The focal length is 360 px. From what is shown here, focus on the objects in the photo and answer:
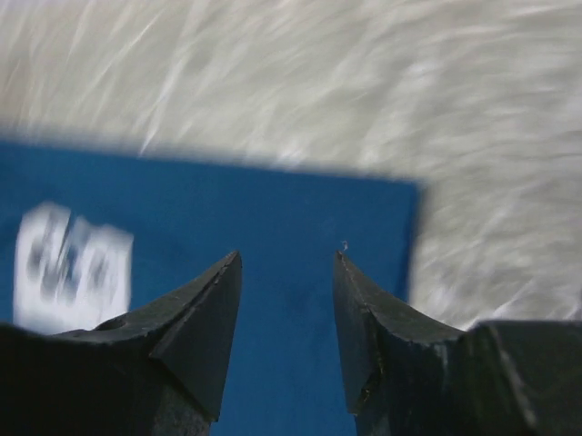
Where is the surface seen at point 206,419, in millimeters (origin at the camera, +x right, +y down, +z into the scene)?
(-25, 55, 96)

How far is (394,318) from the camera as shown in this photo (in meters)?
0.080

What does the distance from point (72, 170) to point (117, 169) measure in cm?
6.9

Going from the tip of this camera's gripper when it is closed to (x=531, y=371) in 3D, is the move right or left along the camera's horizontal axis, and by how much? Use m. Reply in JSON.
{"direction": "right", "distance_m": 0.026}

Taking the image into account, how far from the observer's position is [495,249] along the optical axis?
0.757 feet

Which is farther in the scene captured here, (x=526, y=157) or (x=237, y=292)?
(x=526, y=157)

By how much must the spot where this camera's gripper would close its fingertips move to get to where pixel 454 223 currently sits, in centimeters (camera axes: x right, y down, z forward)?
(11.1, -1.3, 9.1)

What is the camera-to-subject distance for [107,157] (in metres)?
0.362

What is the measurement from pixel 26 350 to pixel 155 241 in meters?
0.312

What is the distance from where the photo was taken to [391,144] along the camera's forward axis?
25.6 centimetres

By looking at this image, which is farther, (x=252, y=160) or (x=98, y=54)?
(x=98, y=54)

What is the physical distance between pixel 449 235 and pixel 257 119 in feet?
0.573

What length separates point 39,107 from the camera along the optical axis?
1.334ft

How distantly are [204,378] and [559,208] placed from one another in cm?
22.8

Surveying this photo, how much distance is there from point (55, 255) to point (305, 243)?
29.7cm

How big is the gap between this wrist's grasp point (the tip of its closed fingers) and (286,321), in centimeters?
14.5

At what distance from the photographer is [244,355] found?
29.6cm

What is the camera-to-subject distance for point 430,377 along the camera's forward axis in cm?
4.7

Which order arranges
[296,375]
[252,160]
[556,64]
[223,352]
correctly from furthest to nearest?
[252,160] → [296,375] → [556,64] → [223,352]

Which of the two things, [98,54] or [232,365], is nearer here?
[232,365]

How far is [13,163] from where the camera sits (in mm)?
419

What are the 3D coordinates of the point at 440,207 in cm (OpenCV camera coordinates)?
(9.7, -0.6, 24.3)

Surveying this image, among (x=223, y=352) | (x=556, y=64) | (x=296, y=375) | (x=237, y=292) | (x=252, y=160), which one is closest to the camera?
(x=223, y=352)

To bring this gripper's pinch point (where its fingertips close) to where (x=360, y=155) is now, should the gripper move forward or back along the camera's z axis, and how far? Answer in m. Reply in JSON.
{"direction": "forward", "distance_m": 0.115}

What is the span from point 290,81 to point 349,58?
0.162ft

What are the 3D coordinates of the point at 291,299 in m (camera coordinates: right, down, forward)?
(-0.005, 0.064, 0.277)

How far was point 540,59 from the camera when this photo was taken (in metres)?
0.222
